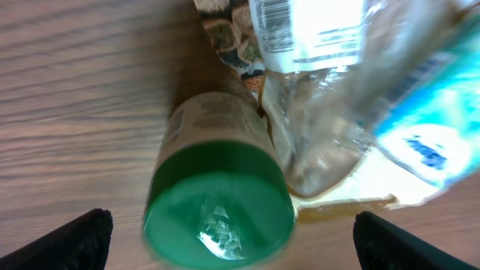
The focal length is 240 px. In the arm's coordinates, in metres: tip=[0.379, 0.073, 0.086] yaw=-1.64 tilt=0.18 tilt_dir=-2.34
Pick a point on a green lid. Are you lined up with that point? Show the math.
Green lid: at (219, 217)
Spot straight below the gripper: (236, 219)
Gap right in the picture ≈ -0.007 m
Gap up in the picture ≈ 0.002 m
Picture right, in the arm's axes = (cos(yaw), sin(yaw)) = (cos(-1.64), sin(-1.64)) = (-0.069, -0.998)
Picture up, in the arm's axes = (-sin(yaw), cos(yaw)) = (0.998, -0.069)
Move = gap right × picture right + gap up × picture up = -0.007 × (-0.069, -0.998) + 0.002 × (0.998, -0.069) = (0.002, 0.007) m
Target = tip + move = (0.379, 0.073) + (0.002, 0.007) = (0.381, 0.080) m
Distance to move = √(0.002² + 0.007²) = 0.007 m
Lined up (within 0.02 m)? 0.007 < 0.02, so yes
